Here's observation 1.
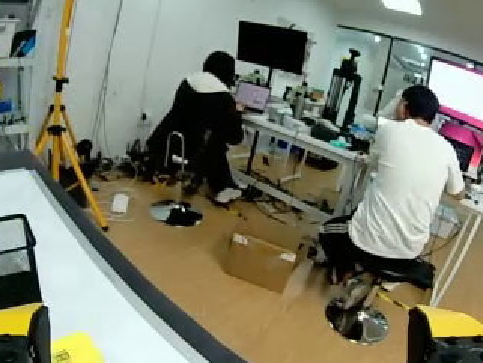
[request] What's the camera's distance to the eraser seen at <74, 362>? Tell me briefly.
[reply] It's roughly 0.25 m from the lens.
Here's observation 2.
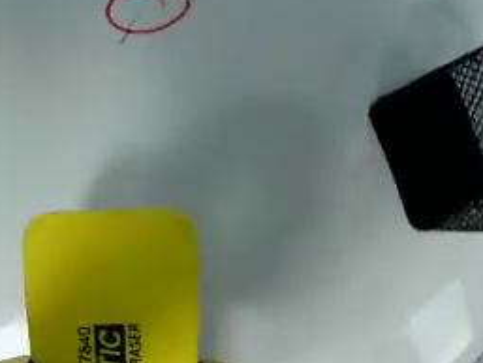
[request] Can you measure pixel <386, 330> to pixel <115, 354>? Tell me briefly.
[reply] Straight line: 0.15 m.
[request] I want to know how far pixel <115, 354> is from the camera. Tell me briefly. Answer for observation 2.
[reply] Pixel <115, 354> sits about 0.09 m away.
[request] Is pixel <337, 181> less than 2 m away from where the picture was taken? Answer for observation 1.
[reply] no
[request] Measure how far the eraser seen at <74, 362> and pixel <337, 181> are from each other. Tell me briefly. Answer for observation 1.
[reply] Around 3.75 m, point to point.
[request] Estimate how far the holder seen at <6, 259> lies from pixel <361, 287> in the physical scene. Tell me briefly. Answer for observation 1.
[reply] Roughly 1.57 m.
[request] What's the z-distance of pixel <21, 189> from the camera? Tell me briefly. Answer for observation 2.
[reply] Roughly 0.15 m from the viewpoint.
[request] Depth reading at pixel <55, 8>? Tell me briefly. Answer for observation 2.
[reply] 0.16 m, roughly.
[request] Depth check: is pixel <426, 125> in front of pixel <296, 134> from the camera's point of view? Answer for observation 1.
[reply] yes
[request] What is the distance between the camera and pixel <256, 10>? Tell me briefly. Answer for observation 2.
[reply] It's roughly 0.19 m from the lens.
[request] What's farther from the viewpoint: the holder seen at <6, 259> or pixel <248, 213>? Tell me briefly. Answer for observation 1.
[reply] Pixel <248, 213> lies farther out.
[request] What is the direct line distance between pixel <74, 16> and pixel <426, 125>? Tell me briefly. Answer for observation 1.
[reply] About 2.57 m, straight-line.
